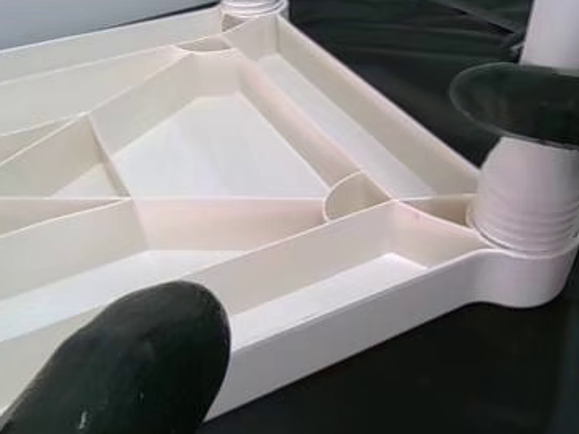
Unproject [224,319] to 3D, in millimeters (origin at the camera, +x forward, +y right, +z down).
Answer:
(94, -9, 15)

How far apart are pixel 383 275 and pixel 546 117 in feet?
0.336

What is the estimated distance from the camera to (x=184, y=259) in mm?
293

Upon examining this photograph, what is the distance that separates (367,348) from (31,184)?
0.609ft

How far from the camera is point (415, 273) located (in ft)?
0.825

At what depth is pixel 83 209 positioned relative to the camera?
300 mm

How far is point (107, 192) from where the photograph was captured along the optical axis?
338mm

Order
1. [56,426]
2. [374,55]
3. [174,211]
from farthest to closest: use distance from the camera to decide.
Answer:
1. [374,55]
2. [174,211]
3. [56,426]

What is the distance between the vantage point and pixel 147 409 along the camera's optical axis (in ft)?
0.237

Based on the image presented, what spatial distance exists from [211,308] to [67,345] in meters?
0.020

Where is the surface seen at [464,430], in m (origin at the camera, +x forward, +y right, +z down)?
(0.221, 0.062, 0.076)

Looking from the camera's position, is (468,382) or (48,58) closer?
(468,382)

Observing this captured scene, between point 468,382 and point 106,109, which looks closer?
point 468,382

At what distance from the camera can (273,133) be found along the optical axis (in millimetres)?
371

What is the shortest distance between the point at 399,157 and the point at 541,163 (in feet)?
0.352

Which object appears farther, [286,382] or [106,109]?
[106,109]

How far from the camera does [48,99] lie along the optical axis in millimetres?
396

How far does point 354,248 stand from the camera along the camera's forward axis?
0.276 meters

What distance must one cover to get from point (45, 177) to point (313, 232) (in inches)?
5.88

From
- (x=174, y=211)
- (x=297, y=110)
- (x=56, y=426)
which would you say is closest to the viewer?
(x=56, y=426)

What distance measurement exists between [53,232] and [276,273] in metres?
0.100

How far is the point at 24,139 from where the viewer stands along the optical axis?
361 millimetres

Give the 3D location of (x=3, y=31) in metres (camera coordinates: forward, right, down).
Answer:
(0.505, -0.204, -0.133)
